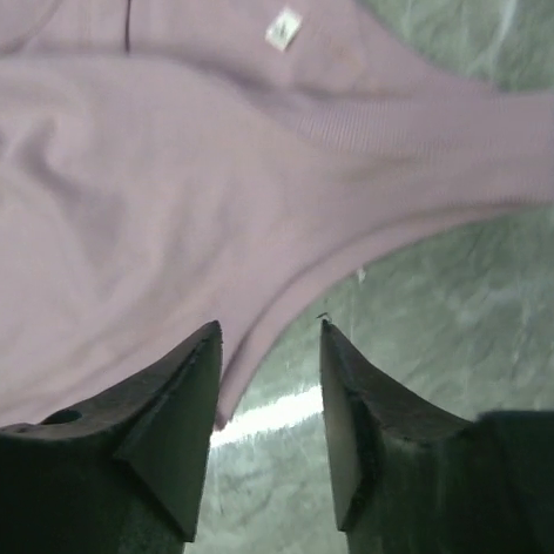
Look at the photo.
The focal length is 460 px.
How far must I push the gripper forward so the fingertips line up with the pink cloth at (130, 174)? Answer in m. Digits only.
0.114
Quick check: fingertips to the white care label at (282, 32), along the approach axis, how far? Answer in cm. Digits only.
14.5
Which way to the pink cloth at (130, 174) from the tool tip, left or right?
left
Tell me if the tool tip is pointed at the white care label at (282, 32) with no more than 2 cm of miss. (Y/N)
N
